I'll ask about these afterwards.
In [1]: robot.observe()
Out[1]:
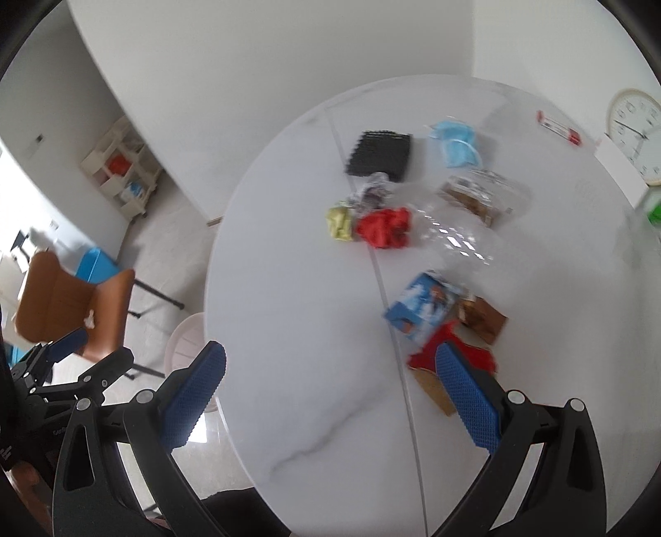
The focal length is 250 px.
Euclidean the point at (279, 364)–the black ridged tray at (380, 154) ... 36.2 centimeters
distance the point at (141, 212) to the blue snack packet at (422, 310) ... 248.0 centimeters
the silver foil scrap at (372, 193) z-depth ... 31.6 centimeters
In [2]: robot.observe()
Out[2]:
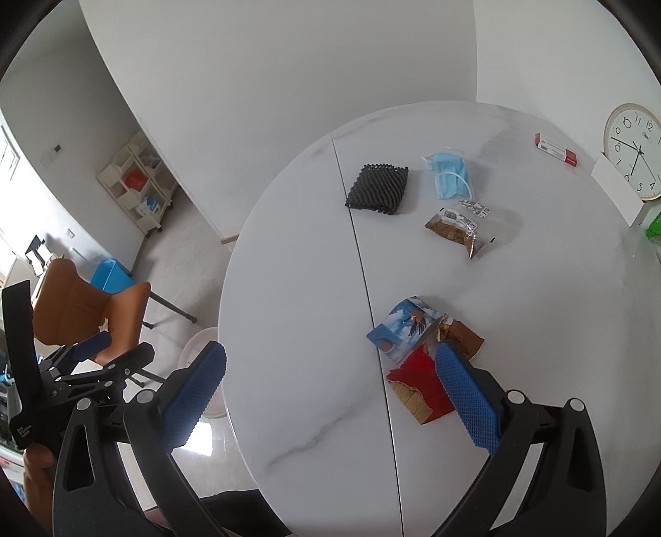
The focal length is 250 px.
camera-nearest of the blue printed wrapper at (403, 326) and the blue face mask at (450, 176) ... the blue printed wrapper
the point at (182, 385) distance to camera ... 7.3 centimeters
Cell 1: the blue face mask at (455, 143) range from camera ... 36.9 centimeters
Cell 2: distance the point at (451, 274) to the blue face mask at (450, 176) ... 20.3 centimeters
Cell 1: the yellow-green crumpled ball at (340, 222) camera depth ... 33.9 centimeters
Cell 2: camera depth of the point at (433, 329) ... 29.5 centimeters
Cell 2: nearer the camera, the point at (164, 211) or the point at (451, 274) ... the point at (451, 274)
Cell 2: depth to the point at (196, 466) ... 88.0 centimeters
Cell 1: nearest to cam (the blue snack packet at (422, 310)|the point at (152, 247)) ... the blue snack packet at (422, 310)
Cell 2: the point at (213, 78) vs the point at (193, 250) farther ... the point at (193, 250)
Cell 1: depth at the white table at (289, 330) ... 30.2 centimeters
